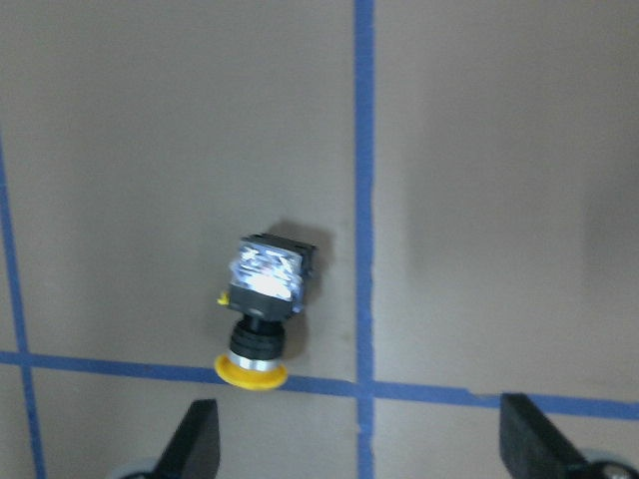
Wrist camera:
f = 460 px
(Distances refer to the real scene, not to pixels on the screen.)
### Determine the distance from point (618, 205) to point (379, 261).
11.2 centimetres

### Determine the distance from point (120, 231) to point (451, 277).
19.8 centimetres

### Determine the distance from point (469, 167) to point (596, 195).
5.7 centimetres

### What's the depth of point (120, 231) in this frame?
28.6 centimetres

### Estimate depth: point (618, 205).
20.7 centimetres

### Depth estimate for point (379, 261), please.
24.3 centimetres

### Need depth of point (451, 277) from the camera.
23.3 centimetres

